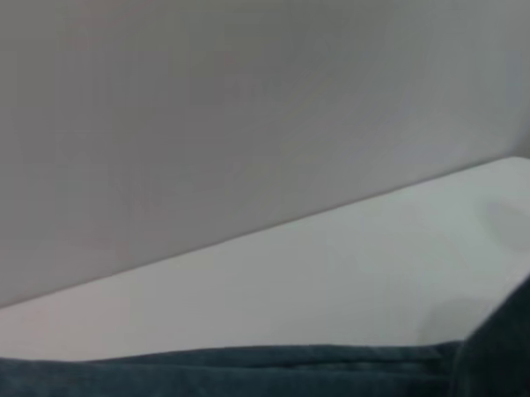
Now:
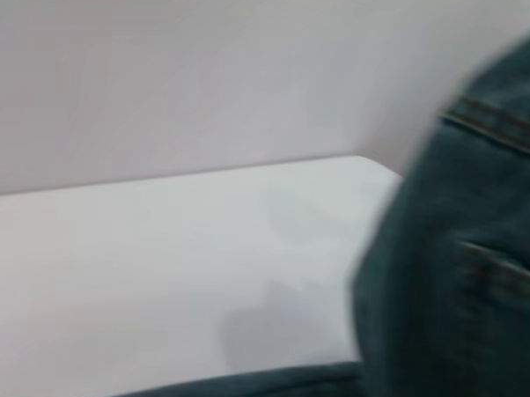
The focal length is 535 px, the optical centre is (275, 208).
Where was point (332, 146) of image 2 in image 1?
[494, 153]
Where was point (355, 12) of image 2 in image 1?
[520, 19]
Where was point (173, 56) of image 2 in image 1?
[358, 98]
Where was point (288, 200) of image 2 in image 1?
[468, 220]
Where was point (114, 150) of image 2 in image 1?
[306, 193]
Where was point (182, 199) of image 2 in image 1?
[371, 232]
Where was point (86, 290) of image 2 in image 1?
[321, 336]
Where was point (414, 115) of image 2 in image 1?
out of view
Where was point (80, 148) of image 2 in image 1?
[281, 195]
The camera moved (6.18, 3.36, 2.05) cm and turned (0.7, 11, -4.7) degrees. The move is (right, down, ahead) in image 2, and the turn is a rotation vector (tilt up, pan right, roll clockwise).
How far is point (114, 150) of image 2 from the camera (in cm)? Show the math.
Same point in image 1: (306, 193)
Lens distortion: small
Without the rotation = (306, 193) rotated by (-0.7, -11, 4.7) degrees = (204, 198)
Parallax in x = 204 − 114 = 90 px
Pixels from centre = 204 − 275 = -71 px
Depth = (focal length × move right − pixels from centre × move ahead) ÷ parallax = (535 × 6.18 − (-71) × 2.05) ÷ 90 = (3306.3 − (-145.55)) ÷ 90 = 3451.85 ÷ 90 = 38.4 cm
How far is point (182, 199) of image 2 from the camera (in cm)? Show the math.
Same point in image 1: (371, 232)
Lens distortion: small
Without the rotation = (371, 232) rotated by (-0.7, -11, 4.7) degrees = (265, 242)
Parallax in x = 265 − 182 = 83 px
Pixels from centre = 265 − 275 = -10 px
Depth = (focal length × move right − pixels from centre × move ahead) ÷ parallax = (535 × 6.18 − (-10) × 2.05) ÷ 83 = (3306.3 − (-20.5)) ÷ 83 = 3326.8 ÷ 83 = 40.1 cm
